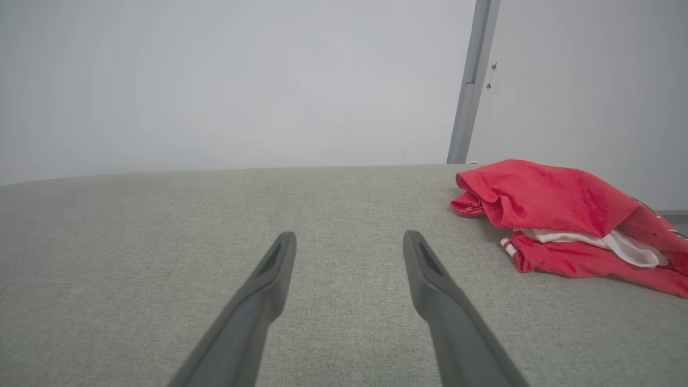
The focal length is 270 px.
Estimate the true distance between the spot at pixel 219,55 and the garment located at 559,214. Roughly is fine. Say it as you would aloud. -> Fifty-seven centimetres.
What's the z-distance of the spot at pixel 236,209 from the camera? Roughly is fine. Say it as you would aloud. -> Thirty-two centimetres.
Can you tell if the garment located at 559,214 is more than 10 centimetres away from the camera? -> Yes.
At what distance from the camera does the spot at pixel 515,171 appear? Roughly is fine. Say it as you would aloud. -> Twenty-nine centimetres.
For this image, determine the depth of the spot at pixel 219,55. Roughly is fine. Say it as you would aloud. -> Forty-nine centimetres.
From the camera's viewpoint, is the spot at pixel 466,252 closer in than the spot at pixel 509,107? -> Yes.
How far off is the spot at pixel 166,62 from the spot at pixel 509,107? Roughly is fine. Say it as you would aloud. -> Seventy-four centimetres.
